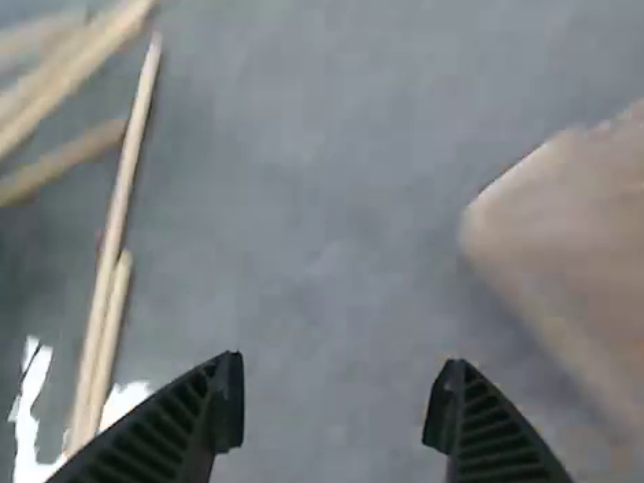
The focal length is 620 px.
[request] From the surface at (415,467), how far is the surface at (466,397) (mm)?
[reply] About 170 millimetres.
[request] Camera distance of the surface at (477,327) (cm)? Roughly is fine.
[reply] 28 centimetres from the camera.
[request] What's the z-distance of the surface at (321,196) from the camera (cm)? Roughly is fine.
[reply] Around 28 centimetres.
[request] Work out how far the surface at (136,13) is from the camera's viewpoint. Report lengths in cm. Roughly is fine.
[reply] The surface at (136,13) sits about 28 centimetres away.
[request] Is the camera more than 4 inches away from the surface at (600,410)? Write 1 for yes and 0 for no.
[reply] 1
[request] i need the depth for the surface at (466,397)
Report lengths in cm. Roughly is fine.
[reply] About 11 centimetres.
